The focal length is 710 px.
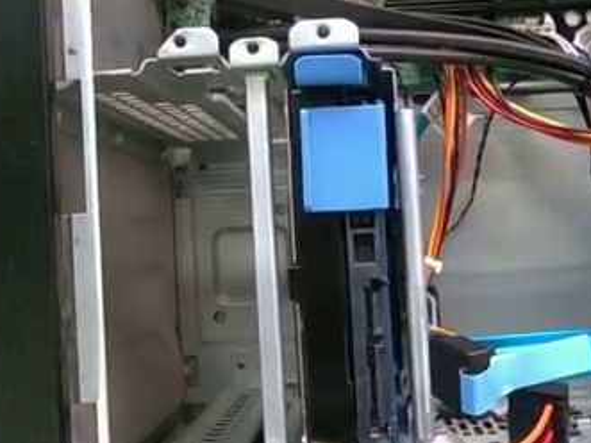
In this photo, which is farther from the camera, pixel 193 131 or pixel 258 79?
pixel 193 131

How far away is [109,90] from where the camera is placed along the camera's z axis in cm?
20.1

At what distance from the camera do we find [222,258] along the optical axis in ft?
1.10

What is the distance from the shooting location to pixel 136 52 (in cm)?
27.6

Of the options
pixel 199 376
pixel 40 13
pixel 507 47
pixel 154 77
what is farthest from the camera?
pixel 199 376

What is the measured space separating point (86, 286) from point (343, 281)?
0.06 metres

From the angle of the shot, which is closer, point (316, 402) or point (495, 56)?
point (316, 402)

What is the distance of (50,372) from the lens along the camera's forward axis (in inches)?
6.53

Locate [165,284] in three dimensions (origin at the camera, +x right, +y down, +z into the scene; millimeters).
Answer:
(-55, 27, 312)

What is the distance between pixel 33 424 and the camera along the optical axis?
0.544ft

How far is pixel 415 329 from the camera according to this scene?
0.18m

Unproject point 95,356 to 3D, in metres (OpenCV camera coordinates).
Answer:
(-0.046, 0.031, 0.171)

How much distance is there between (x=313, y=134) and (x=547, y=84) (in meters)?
0.18

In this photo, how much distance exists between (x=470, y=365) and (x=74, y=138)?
110 millimetres

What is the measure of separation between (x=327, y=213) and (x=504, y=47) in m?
0.11

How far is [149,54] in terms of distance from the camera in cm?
29.3

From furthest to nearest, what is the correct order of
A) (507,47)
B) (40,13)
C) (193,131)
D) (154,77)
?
1. (193,131)
2. (507,47)
3. (154,77)
4. (40,13)

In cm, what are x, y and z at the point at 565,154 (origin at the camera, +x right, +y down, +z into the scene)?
(12.8, -3.2, 32.3)

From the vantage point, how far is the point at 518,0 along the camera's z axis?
30.3 centimetres

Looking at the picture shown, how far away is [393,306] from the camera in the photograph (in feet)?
0.60

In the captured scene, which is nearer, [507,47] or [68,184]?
[68,184]

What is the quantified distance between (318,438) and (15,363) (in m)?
0.07

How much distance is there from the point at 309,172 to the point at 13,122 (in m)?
0.07
